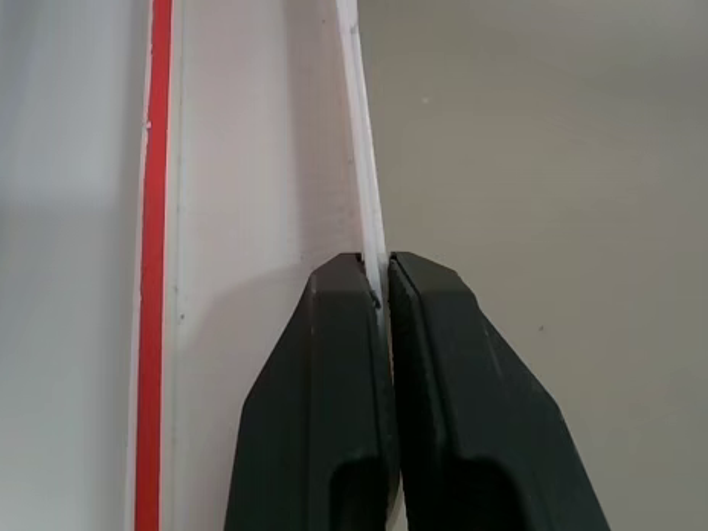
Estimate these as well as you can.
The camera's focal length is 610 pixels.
1. Let me know the depth of the surface at <228, 104>. Spell it out.
Thirteen centimetres.
2. How far is the surface at <206, 395> away from the surface at <345, 38>? Spell it out.
Eight centimetres.
3. how far apart the surface at <186, 5> and the case at <246, 90>
Spell it out.
Three centimetres.
4. Tell me which of the case at <246, 90> and the surface at <2, 513> is more distant from the lens.
The case at <246, 90>.
5. Of the surface at <679, 371> and the surface at <186, 5>, which has the smaller depth?
The surface at <679, 371>.
6. How far off is the surface at <228, 104> from the surface at <229, 316>? Spell it out.
Five centimetres.
7. What is the distance between the camera and the surface at <229, 316>? Spell it out.
Eleven centimetres.
8. Which of the surface at <206, 395> and the surface at <345, 38> is at the greater distance from the camera?
The surface at <345, 38>.
